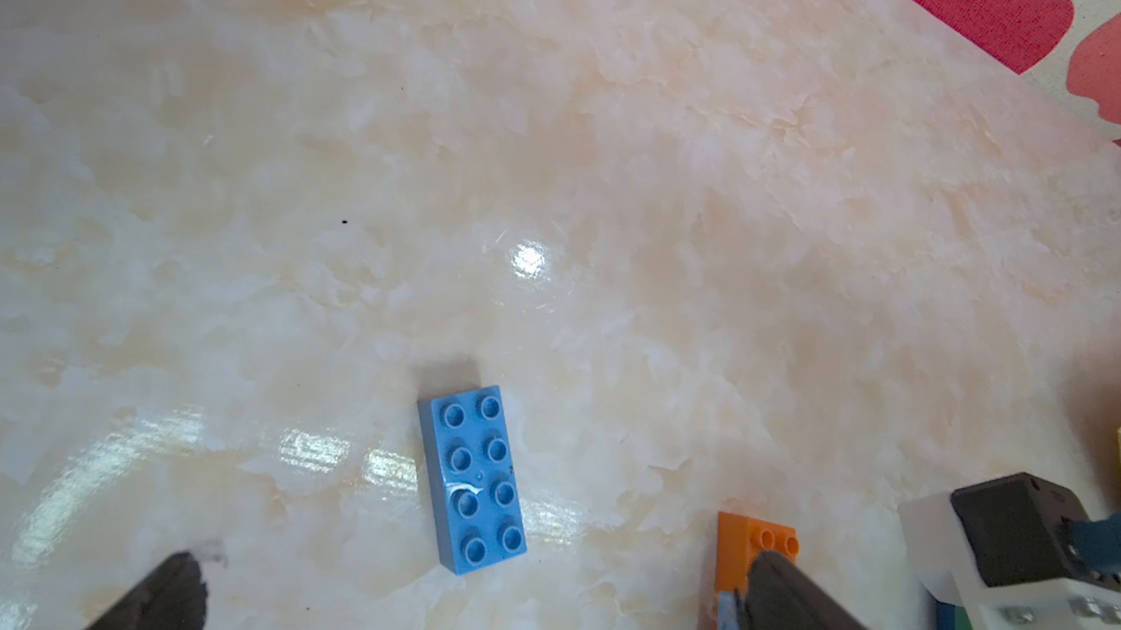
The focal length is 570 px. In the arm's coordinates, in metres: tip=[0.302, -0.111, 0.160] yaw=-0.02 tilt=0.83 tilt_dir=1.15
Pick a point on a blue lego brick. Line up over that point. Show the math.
Blue lego brick: pixel (475, 497)
Spot straight below the gripper: (336, 491)
Gap right in the image ≈ 0.050 m
Gap up in the image ≈ -0.002 m
Image right, in the arm's axes = (cos(yaw), sin(yaw)) = (cos(-0.02), sin(-0.02)) = (1.000, -0.020)
Image up, in the arm's axes = (-sin(yaw), cos(yaw)) = (0.020, 1.000)
Move = gap right × image right + gap up × image up = 0.050 × (1.000, -0.020) + (-0.002) × (0.020, 1.000) = (0.050, -0.003) m
Goal = tip + move = (0.302, -0.111) + (0.050, -0.003) = (0.352, -0.114) m
Distance to move = √(0.050² + (-0.003)²) = 0.050 m
Lined up before the move (within 0.02 m)? 0.050 ≥ 0.02, so no
